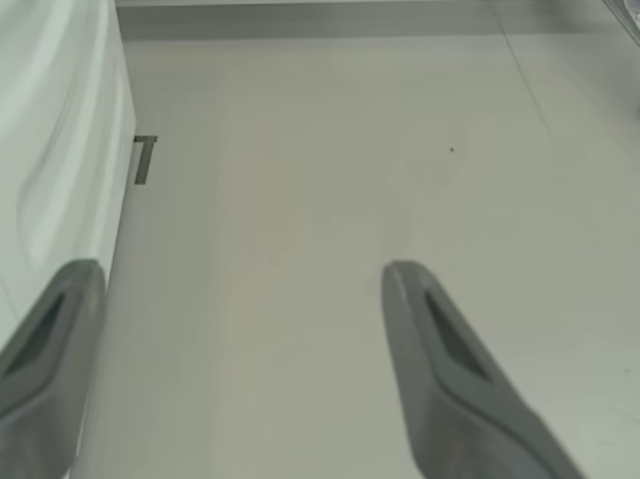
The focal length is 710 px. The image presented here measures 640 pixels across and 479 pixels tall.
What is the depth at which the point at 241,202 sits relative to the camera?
0.72 meters

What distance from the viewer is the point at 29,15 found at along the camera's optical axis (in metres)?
0.43

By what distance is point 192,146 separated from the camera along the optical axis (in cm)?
78.4

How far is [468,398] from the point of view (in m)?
0.09

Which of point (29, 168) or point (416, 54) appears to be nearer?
point (29, 168)

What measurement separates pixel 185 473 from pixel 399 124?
0.47m

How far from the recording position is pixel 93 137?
1.903 ft

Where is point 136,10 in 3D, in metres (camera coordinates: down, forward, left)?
(-0.333, 1.001, 0.269)

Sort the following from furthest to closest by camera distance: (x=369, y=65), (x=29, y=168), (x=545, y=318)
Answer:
(x=369, y=65)
(x=545, y=318)
(x=29, y=168)

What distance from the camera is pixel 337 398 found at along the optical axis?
0.56 metres

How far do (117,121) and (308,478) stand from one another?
15.85 inches

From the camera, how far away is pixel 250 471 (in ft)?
1.69

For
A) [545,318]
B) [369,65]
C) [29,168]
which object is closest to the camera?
[29,168]

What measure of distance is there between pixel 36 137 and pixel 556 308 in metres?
0.45

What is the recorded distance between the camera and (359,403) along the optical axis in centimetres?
56.1

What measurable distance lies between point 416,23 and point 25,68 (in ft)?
2.20

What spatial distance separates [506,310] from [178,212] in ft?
1.06

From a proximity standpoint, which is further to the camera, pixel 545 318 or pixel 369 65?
pixel 369 65

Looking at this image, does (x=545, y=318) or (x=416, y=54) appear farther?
(x=416, y=54)

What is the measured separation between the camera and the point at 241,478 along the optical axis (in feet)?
1.67

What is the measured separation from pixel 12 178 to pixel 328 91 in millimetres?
544

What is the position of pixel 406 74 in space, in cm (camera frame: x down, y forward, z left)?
(-20.5, 89.8, -9.8)

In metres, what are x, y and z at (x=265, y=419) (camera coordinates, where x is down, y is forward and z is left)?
(0.138, 0.545, 0.046)
